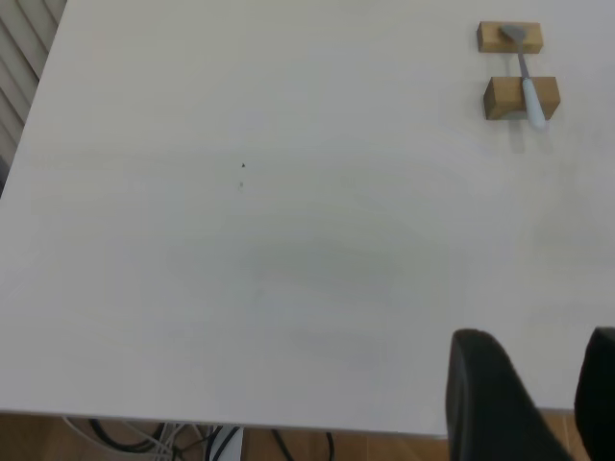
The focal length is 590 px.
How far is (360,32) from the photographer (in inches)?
24.15

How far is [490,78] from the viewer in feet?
1.92

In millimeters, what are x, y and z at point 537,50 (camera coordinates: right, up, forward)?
(221, 186, 588)

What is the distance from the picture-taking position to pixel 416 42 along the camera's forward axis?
1.991 feet

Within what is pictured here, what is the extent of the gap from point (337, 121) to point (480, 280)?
0.20m

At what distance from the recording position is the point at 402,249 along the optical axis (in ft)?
1.67

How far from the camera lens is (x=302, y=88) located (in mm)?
584

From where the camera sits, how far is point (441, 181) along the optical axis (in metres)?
0.54

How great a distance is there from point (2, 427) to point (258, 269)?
4.005 feet

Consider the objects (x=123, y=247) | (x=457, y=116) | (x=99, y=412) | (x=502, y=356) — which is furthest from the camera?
(x=457, y=116)

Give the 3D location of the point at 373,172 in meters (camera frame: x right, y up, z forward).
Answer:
(0.055, 0.060, 0.543)

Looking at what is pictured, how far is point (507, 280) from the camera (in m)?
0.50

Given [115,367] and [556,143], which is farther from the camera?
[556,143]

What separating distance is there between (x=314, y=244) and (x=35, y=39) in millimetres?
513

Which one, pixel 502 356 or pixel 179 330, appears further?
pixel 179 330

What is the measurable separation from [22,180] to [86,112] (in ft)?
0.29

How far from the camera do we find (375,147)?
0.55 meters

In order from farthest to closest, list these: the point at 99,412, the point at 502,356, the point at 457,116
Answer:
the point at 457,116 > the point at 99,412 > the point at 502,356

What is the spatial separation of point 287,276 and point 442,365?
0.14 metres

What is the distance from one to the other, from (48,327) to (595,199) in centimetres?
48.0

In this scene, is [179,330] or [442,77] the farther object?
[442,77]

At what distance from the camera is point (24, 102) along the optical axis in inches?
31.64

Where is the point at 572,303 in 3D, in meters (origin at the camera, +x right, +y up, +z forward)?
(0.212, -0.054, 0.488)
